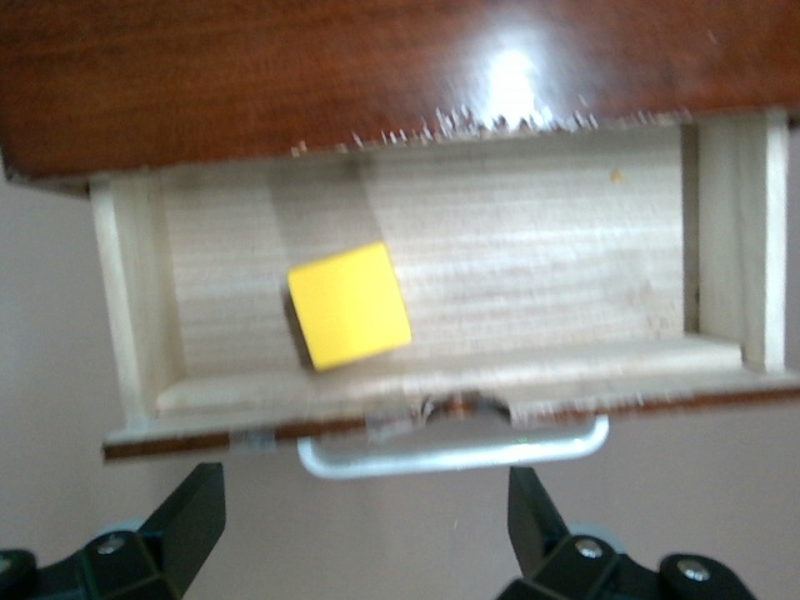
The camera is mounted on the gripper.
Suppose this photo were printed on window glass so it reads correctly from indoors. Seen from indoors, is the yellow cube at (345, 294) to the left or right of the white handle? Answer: left
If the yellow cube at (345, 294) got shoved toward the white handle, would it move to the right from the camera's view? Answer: yes
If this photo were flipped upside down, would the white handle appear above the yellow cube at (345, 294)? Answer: yes
